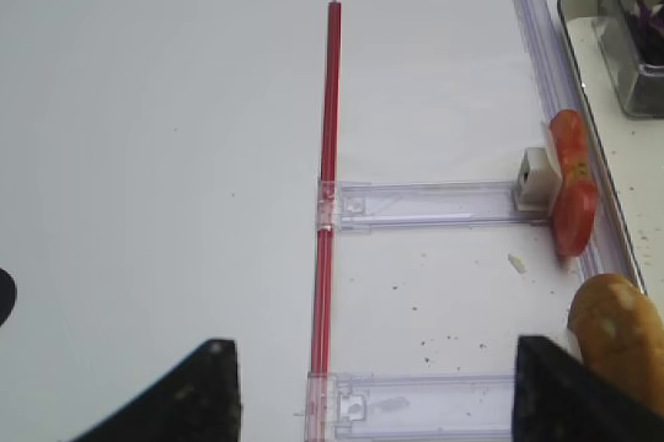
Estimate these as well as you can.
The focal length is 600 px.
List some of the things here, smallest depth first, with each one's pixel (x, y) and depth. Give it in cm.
1. red tomato slice: [573, 213], 34.8 cm
2. white plastic block: [539, 184], 37.3 cm
3. clear plastic rail: [342, 205], 41.2 cm

